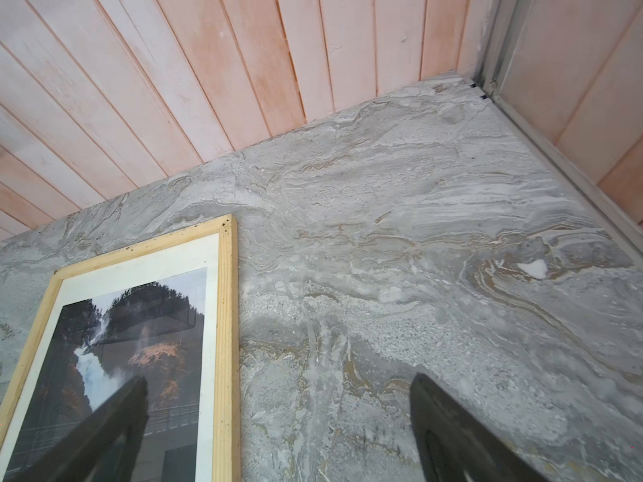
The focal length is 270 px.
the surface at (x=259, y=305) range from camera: 322 mm
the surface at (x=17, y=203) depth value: 443 mm
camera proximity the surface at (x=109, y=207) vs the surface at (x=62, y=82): the surface at (x=62, y=82)
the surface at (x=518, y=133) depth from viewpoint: 374 mm
